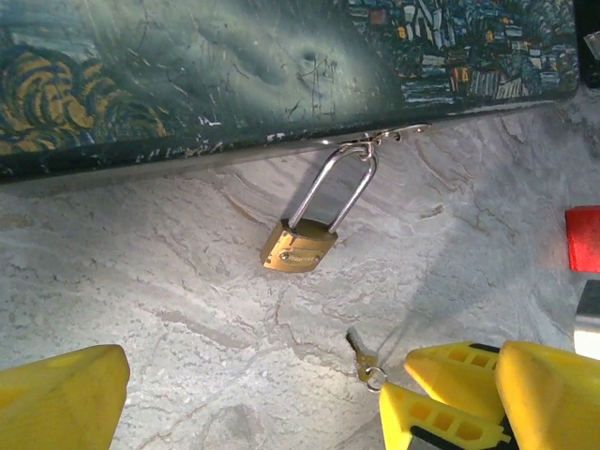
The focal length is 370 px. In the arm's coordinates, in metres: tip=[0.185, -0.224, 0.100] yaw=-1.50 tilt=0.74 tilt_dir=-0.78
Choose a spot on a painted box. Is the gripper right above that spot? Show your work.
Painted box: pixel (115, 83)
Where the gripper would land: (199, 306)
Error right in the picture ≈ -0.045 m
Error up in the picture ≈ 0.061 m
Picture right, in the arm's axes = (cos(yaw), sin(yaw)) = (cos(-1.50), sin(-1.50)) = (0.071, -0.997)
Picture up, in the arm's axes = (-sin(yaw), cos(yaw)) = (0.997, 0.071)
Move = error right × picture right + error up × picture up = -0.045 × (0.071, -0.997) + 0.061 × (0.997, 0.071) = (0.058, 0.049) m
Goal = tip + move = (0.185, -0.224) + (0.058, 0.049) = (0.243, -0.175) m
Distance to move = √(0.058² + 0.049²) = 0.076 m
Lined up (within 0.02 m)? 0.076 ≥ 0.02, so no
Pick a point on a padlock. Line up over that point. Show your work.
Padlock: pixel (298, 243)
Where the gripper would land: (199, 306)
Error right in the picture ≈ 0.036 m
Error up in the picture ≈ 0.029 m
Picture right, in the arm's axes = (cos(yaw), sin(yaw)) = (cos(-1.50), sin(-1.50)) = (0.071, -0.997)
Picture up, in the arm's axes = (-sin(yaw), cos(yaw)) = (0.997, 0.071)
Move = error right × picture right + error up × picture up = 0.036 × (0.071, -0.997) + 0.029 × (0.997, 0.071) = (0.031, -0.034) m
Goal = tip + move = (0.185, -0.224) + (0.031, -0.034) = (0.216, -0.258) m
Distance to move = √(0.031² + (-0.034)²) = 0.046 m
Lined up before moving (within 0.02 m)? 0.046 ≥ 0.02, so no
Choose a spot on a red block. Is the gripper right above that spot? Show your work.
Red block: pixel (582, 217)
Where the gripper would land: (199, 306)
Error right in the picture ≈ 0.357 m
Error up in the picture ≈ 0.046 m
Picture right, in the arm's axes = (cos(yaw), sin(yaw)) = (cos(-1.50), sin(-1.50)) = (0.071, -0.997)
Picture up, in the arm's axes = (-sin(yaw), cos(yaw)) = (0.997, 0.071)
Move = error right × picture right + error up × picture up = 0.357 × (0.071, -0.997) + 0.046 × (0.997, 0.071) = (0.071, -0.353) m
Goal = tip + move = (0.185, -0.224) + (0.071, -0.353) = (0.256, -0.577) m
Distance to move = √(0.071² + (-0.353)²) = 0.360 m
Lined up (within 0.02 m)? 0.360 ≥ 0.02, so no
